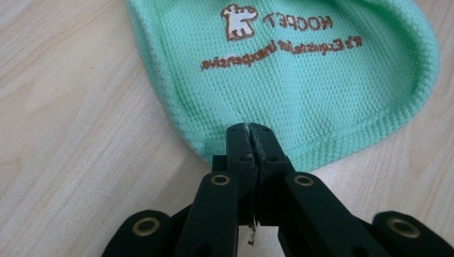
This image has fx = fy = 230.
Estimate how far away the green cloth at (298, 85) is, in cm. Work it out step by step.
Physical size ~ 15.0 cm
Endpoints: (153, 85), (432, 85)
Apparent size = 432 - 153 = 279 px
Distance = focal length * physical size / apparent size = 230 * 15.0 / 279 = 12.4 cm
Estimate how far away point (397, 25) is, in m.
0.13
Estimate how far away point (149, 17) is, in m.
0.12
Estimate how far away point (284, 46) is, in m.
0.13
